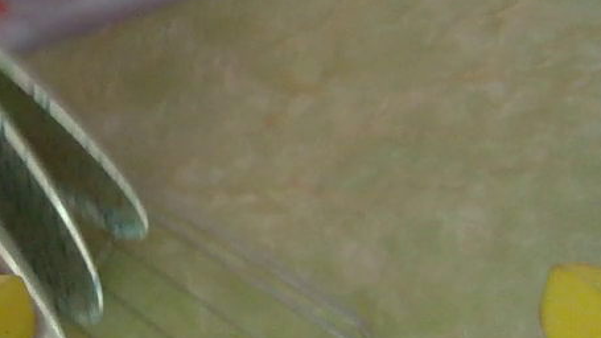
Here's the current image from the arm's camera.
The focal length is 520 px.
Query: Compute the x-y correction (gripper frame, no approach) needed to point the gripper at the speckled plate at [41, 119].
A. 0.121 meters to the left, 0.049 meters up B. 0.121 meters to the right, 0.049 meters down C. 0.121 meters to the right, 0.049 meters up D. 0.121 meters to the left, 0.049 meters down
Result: D
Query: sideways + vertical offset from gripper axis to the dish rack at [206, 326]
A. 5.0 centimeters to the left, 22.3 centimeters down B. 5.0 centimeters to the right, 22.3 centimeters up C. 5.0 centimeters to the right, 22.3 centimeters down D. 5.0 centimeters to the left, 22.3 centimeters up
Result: A
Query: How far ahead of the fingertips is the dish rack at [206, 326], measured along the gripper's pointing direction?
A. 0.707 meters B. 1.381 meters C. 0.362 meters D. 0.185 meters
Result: D
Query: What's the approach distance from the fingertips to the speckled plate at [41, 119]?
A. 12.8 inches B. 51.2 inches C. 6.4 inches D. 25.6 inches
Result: C
